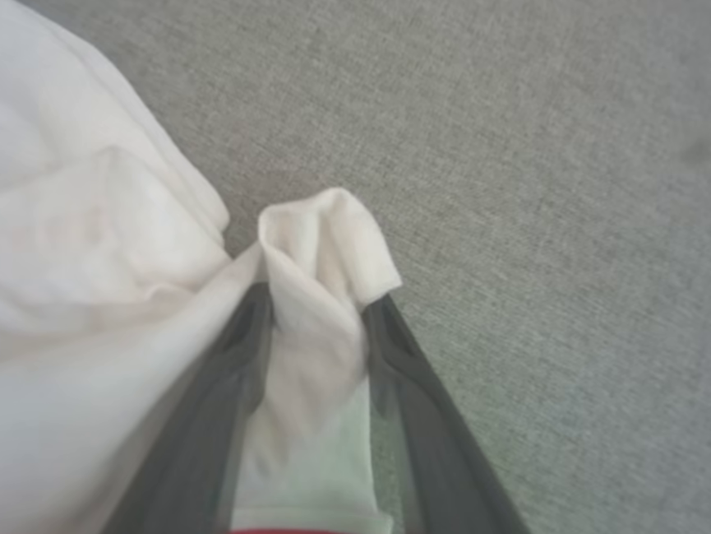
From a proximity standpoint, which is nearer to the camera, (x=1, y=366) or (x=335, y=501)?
(x=1, y=366)

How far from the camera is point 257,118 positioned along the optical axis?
4.08 inches

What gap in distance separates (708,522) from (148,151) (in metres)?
0.18

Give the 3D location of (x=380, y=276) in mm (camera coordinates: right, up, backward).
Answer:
(6, -2, -99)

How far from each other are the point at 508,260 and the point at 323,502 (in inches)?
3.02

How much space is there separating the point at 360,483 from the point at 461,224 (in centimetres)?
7.0

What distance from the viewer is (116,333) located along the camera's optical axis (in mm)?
83

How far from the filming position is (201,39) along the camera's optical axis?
0.10 m

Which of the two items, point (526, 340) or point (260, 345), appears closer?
point (260, 345)

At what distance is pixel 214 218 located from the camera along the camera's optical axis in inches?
3.84

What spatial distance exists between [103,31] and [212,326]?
83 mm

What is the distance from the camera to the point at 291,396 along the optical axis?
0.314 ft

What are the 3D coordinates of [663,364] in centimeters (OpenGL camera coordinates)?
(8.4, -2.7, -12.2)

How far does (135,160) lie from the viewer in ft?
0.29

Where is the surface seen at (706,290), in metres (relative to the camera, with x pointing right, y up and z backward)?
(0.101, -0.007, -0.128)

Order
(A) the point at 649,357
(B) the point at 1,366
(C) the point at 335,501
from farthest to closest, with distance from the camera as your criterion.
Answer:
(A) the point at 649,357, (C) the point at 335,501, (B) the point at 1,366

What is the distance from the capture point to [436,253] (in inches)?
4.34

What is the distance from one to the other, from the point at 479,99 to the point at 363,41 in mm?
37

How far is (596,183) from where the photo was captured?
0.12 meters

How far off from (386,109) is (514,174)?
0.04 meters

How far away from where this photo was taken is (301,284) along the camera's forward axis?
9.5 cm

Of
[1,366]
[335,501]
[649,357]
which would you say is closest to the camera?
[1,366]

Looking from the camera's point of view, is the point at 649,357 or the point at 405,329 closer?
the point at 405,329
